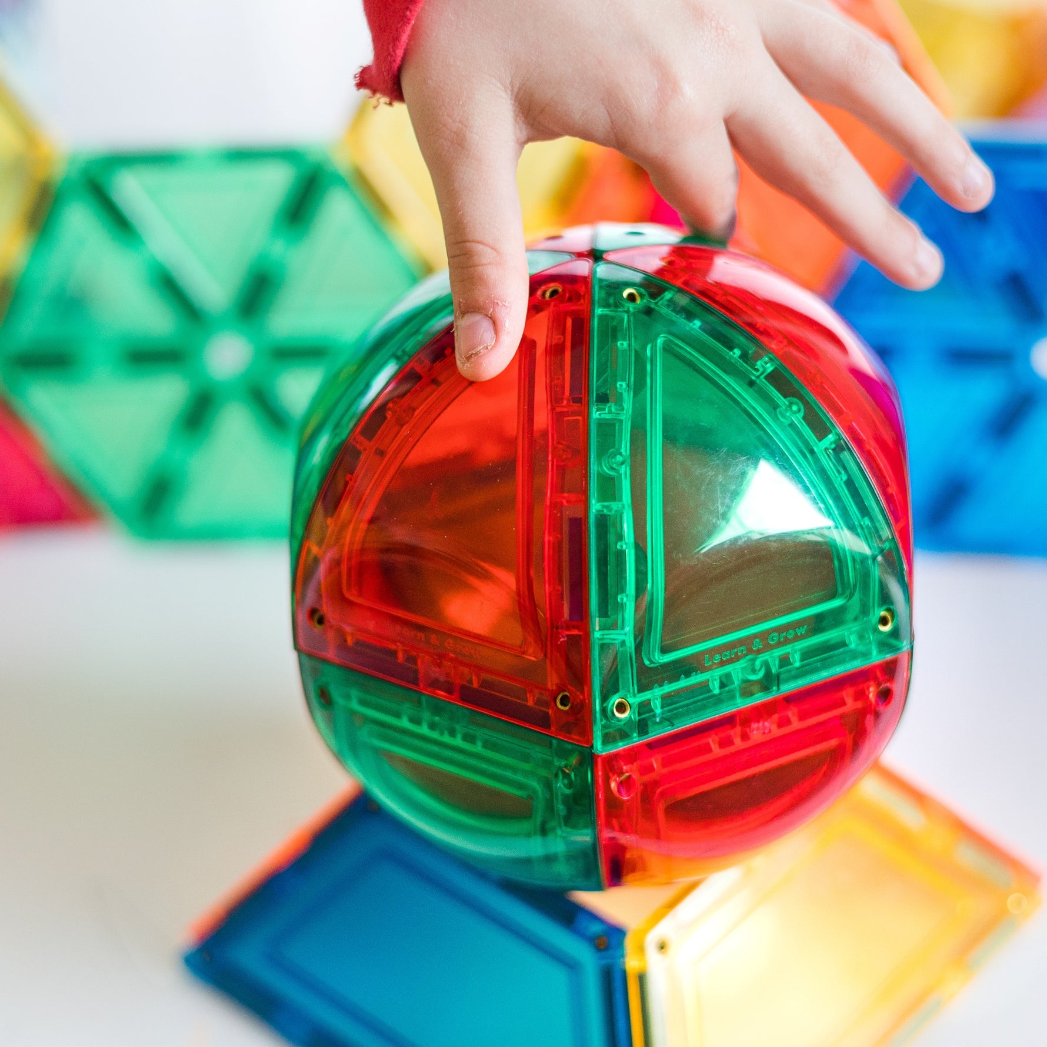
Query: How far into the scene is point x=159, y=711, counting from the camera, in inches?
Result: around 15.8 in
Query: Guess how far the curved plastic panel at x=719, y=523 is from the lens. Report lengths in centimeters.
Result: around 28.1 cm
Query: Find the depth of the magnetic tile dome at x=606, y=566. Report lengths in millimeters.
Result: around 279 mm
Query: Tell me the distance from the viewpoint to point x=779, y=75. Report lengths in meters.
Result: around 0.308 m
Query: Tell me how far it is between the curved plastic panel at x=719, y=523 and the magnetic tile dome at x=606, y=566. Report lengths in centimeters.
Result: around 2.0 cm
